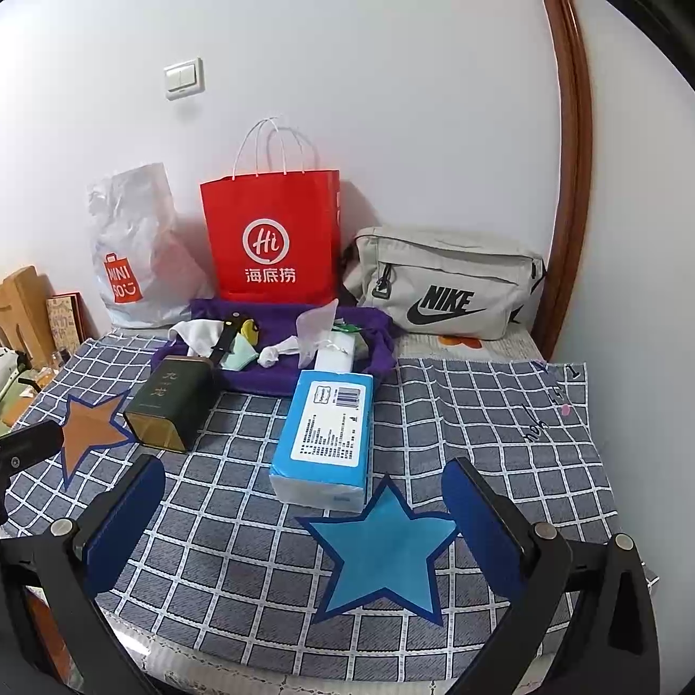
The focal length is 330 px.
Is this statement false or true: the blue box located at 319,466 is smaller than the grey Nike bag located at 441,283 in real life? Answer: True.
Would it be wrong to call the grey Nike bag located at 441,283 the smaller one compared with the blue box located at 319,466? Answer: Yes.
